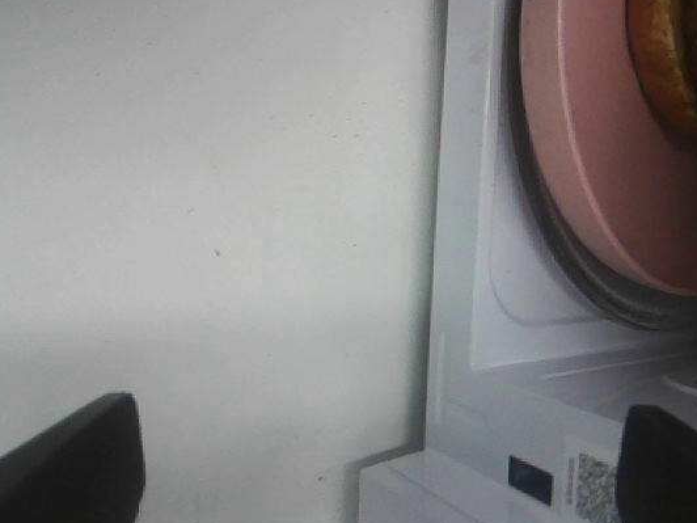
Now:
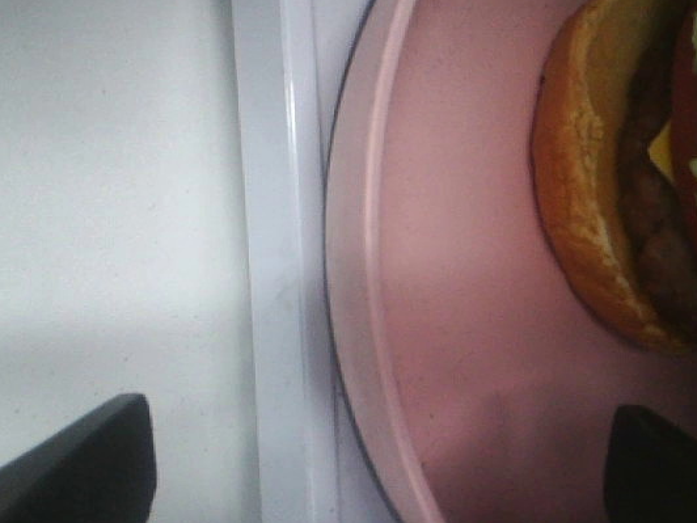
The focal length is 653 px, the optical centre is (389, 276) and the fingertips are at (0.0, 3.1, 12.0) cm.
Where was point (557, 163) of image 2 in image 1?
out of view
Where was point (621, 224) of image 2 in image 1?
[682, 31]
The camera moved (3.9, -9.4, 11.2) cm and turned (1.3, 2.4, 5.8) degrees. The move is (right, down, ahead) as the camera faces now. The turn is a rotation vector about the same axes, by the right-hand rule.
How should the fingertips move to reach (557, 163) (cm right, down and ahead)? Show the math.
Match in image 1: out of view, so can't triangulate
Estimated depth ≈ 17.3 cm
Right of the camera = (x − centre x) × depth ÷ focal length = (557 − 389) × 17.3 ÷ 653 = 4.5 cm
Down from the camera = (y − centre y) × depth ÷ focal length = (163 − 276) × 17.3 ÷ 653 = -3.0 cm
Offset = (right, down, depth) − fingertips = (4.5, -3.0, 17.3) − (0.0, 3.1, 12.0) = (4.5, -6.1, 5.3) cm
Between the fingers? no
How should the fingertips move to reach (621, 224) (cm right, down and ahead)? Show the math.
Match in image 1: (682, 31)
Lens distortion: small
With the camera's turn undone = (682, 31) rotated by (-1.3, -2.4, -5.8) degrees = (623, 25)
Disparity in y = 25 − 224 = -199 px
Pixels from centre = 25 − 276 = -251 px
Depth = (focal length × move down − pixels from centre × move ahead) ÷ disparity = (653 × (-9.4) − (-251) × 11.2) ÷ (-199) = (-6138.2 − (-2811.2)) ÷ (-199) = -3327 ÷ (-199) = 16.7 cm
Right of the camera = (x − centre x) × depth ÷ focal length = (621 − 389) × 16.7 ÷ 653 = 5.9 cm
Down from the camera = (y − centre y) × depth ÷ focal length = (224 − 276) × 16.7 ÷ 653 = -1.3 cm
Offset = (right, down, depth) − fingertips = (5.9, -1.3, 16.7) − (0.0, 3.1, 12.0) = (5.9, -4.4, 4.7) cm
Between the fingers? no
